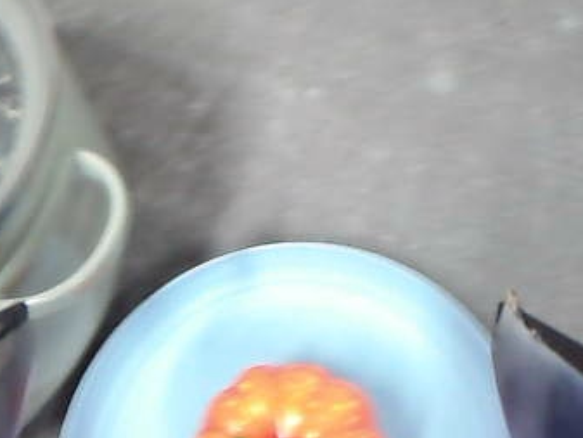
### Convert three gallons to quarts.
Three gallons is 12 quarts.

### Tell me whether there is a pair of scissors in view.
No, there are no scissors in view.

### How far does point (322, 296) lie from the point of view of this shot? [centimetres] Roughly is fine. Tell me briefly.
In camera coordinates, point (322, 296) has a depth of 39 centimeters.

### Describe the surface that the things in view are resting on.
They are on a plain, greyish surface.

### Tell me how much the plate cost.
Can't tell from a photo.

### Say which is nearer to the lens: point (495, 336) or point (317, 148). Use a full sentence.
Between point (495, 336) and point (317, 148), the one closer to the camera is point (495, 336).

